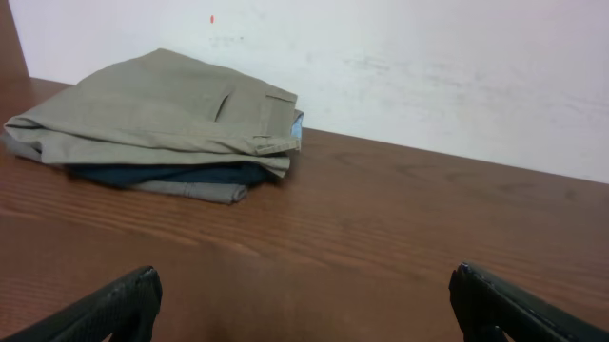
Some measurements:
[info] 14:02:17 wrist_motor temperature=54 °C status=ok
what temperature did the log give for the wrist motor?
the log says the wrist motor was at 54 °C.
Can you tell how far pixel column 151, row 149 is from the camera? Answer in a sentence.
I'd say 13.6 inches.
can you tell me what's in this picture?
a loose pile of folded fabric, with a greyish-green piece on top and darker ones beneath, sits on a brown wooden surface by a white wall, with two dark gripper fingers at the bottom edge.
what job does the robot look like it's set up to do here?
folding or stacking clothes
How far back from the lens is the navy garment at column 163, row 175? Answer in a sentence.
The depth is 14.0 inches.
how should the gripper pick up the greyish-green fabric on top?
pinch it gently by an edge and lift slowly so the layers underneath don't get dragged along.
